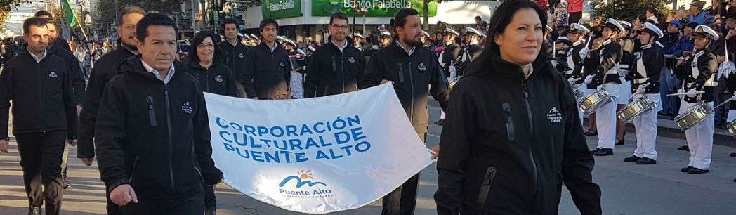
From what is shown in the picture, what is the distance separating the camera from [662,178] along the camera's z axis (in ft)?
33.7

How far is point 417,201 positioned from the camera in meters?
8.64

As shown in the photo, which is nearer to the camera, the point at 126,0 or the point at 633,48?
the point at 633,48

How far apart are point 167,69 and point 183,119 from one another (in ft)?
0.94

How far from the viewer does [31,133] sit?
280 inches

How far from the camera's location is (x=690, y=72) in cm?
1133

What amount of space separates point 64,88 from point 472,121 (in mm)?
5021

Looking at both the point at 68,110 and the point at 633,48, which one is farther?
the point at 633,48

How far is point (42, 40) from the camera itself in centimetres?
717

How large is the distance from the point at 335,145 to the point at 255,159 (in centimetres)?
66

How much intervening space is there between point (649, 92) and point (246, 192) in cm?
763

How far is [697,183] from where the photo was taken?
983 centimetres

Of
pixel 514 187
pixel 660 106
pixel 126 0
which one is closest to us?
pixel 514 187

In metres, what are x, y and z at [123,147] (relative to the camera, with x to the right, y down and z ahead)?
(-1.30, 0.21, 4.43)

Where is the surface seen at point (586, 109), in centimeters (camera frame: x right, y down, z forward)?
(334, 3, 1278)

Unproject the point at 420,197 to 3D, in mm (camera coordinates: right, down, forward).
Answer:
(555, 959, 8856)

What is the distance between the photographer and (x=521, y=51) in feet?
11.5

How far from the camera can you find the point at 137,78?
4411 millimetres

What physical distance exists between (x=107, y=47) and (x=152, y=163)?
40.7 meters

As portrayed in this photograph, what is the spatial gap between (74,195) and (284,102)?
3.58 meters

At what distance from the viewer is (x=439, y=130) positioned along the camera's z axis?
1559cm

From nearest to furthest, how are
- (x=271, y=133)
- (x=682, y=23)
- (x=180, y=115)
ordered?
1. (x=180, y=115)
2. (x=271, y=133)
3. (x=682, y=23)

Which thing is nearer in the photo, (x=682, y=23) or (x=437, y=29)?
(x=682, y=23)
